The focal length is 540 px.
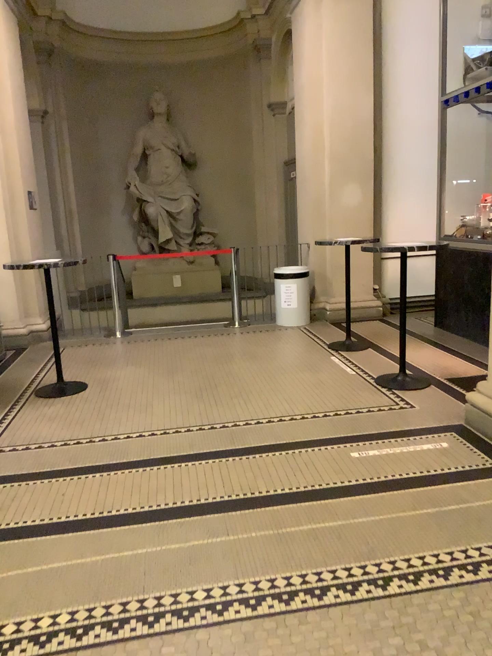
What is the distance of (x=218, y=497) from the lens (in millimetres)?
2752

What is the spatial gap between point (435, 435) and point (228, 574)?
1.76 metres

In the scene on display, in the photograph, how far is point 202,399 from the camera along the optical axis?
4.21 meters

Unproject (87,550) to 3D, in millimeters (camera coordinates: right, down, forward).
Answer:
(-687, 1002, 2367)

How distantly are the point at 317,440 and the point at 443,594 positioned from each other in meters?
1.45

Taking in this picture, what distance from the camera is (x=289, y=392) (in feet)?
14.1

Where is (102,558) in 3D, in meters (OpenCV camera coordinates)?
(-0.60, 1.01, 2.31)

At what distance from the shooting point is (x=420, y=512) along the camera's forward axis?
2.53m

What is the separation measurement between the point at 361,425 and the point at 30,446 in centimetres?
214

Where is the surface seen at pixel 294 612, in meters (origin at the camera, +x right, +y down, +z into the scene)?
(0.18, 1.04, 1.94)

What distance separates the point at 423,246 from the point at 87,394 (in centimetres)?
293

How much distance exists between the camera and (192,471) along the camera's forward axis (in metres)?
3.05

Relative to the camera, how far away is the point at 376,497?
2.69 metres

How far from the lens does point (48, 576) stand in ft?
7.21

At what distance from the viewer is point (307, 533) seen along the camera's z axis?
94.9 inches

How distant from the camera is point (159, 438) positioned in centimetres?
355

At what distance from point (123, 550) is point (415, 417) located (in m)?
2.15
